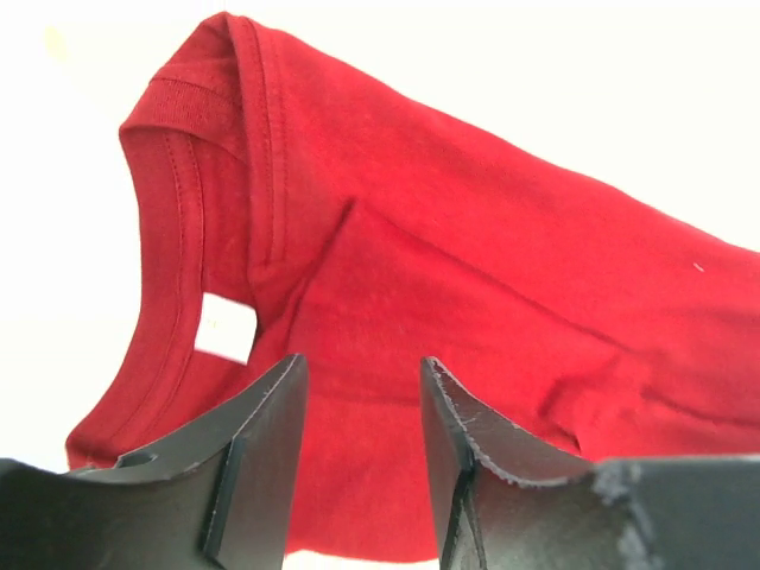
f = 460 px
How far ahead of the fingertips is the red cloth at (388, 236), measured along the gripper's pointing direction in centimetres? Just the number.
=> 8.7
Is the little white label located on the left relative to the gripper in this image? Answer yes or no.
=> Yes.
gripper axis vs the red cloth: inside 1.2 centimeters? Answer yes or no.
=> No.
